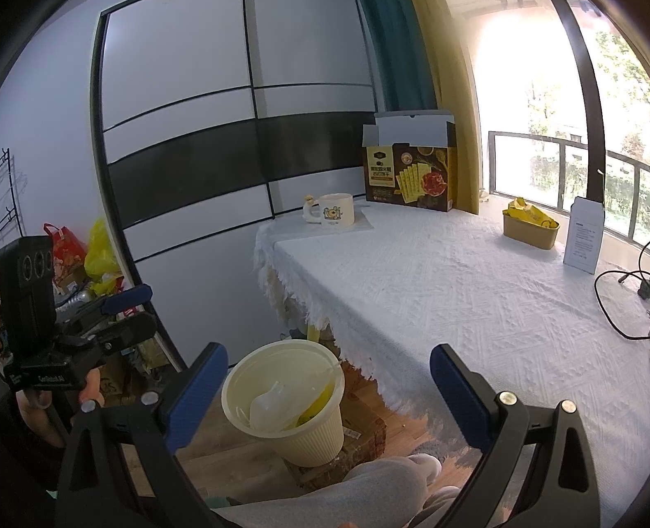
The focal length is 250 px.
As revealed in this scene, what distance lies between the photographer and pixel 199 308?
2.920ft

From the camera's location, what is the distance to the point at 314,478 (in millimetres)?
422

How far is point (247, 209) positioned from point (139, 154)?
1.502 ft

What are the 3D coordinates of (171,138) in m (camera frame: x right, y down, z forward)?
(-0.511, -0.421, 0.650)

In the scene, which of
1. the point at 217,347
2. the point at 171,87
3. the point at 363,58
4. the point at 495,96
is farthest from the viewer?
the point at 495,96

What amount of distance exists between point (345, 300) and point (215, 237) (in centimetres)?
63.6

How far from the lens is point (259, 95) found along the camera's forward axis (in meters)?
0.745

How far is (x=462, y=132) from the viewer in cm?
66.9

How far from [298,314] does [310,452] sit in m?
0.550

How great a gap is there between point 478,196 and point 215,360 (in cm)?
90.4

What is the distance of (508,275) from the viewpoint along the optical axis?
1.221 ft

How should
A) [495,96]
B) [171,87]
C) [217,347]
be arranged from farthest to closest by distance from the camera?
[495,96] > [171,87] > [217,347]

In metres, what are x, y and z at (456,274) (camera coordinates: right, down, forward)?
(0.232, 0.018, 0.404)

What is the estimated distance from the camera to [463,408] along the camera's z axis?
0.074 m

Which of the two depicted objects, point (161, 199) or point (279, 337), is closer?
point (161, 199)

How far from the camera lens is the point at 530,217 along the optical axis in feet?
1.556

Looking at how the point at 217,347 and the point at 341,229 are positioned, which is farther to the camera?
the point at 341,229

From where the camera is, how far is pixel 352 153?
99.1 cm

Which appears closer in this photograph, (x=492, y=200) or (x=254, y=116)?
(x=254, y=116)

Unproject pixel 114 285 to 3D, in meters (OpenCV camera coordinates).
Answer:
(-1.065, 0.099, 0.946)

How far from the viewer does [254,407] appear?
0.433 m

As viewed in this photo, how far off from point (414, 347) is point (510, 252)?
0.375m

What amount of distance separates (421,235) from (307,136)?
595mm
